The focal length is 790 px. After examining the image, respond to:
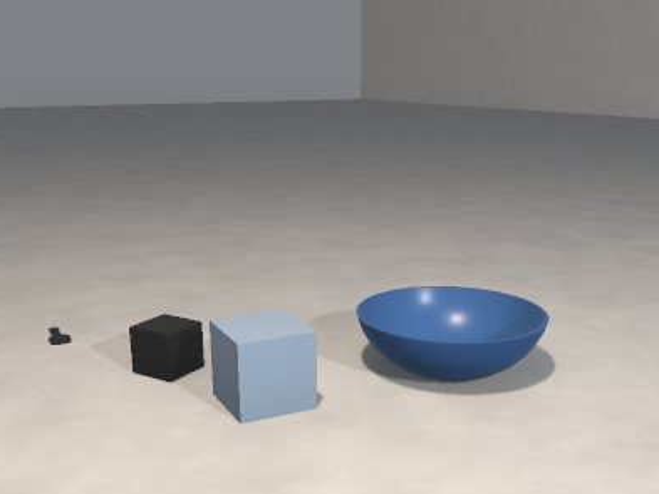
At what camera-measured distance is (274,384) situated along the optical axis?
21.41 inches

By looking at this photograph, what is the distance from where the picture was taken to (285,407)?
0.552 metres

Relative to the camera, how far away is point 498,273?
3.086ft

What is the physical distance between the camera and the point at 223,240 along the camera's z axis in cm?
112.5

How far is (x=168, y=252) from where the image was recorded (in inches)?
41.48

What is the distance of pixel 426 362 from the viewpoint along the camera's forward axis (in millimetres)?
577
